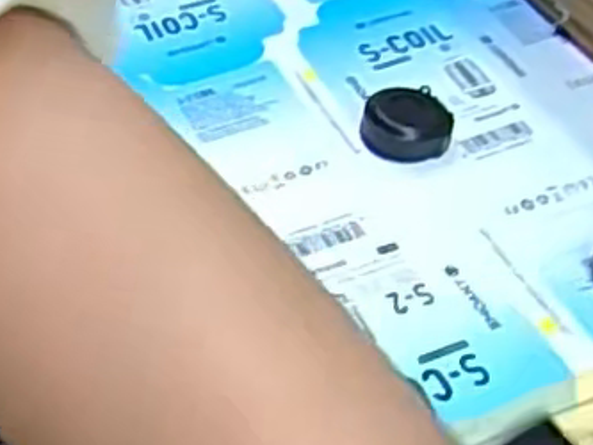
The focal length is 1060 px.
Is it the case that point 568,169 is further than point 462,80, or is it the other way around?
point 462,80

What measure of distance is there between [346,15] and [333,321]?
0.922ft

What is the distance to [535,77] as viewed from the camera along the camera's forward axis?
40.6 cm

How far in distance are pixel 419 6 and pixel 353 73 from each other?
0.163ft

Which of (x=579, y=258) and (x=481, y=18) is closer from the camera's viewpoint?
(x=579, y=258)

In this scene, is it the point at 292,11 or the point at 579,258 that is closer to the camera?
the point at 579,258

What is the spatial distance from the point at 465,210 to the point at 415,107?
45 mm

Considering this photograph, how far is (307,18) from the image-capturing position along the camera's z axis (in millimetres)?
428

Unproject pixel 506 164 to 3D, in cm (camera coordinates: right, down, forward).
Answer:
(7.2, -2.0, 37.1)

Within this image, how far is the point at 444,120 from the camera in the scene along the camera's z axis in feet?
1.238

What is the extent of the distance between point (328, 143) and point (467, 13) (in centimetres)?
9.8

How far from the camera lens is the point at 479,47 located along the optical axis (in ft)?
1.368

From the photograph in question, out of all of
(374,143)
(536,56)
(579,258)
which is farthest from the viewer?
(536,56)

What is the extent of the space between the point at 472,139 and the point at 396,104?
30mm

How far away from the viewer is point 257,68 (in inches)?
15.97

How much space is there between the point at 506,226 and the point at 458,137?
0.044 meters

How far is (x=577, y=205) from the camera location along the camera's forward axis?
0.358 metres

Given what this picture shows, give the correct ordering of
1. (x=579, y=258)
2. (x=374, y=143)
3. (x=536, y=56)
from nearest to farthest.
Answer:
(x=579, y=258)
(x=374, y=143)
(x=536, y=56)

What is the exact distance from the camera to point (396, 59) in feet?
1.362

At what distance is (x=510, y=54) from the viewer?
1.361 feet

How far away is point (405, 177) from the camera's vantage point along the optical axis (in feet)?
1.214

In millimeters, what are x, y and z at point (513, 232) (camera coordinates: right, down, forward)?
(70, 3, 350)

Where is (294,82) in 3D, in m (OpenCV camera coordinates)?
(-0.001, -0.054, 0.404)
